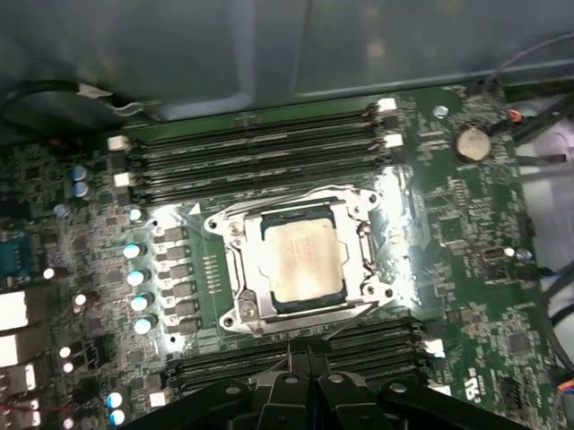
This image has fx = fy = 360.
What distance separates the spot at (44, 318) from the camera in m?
0.183m

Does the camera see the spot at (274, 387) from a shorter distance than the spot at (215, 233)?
yes

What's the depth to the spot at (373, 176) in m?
0.211m

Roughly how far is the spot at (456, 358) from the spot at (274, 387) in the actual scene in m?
0.151m

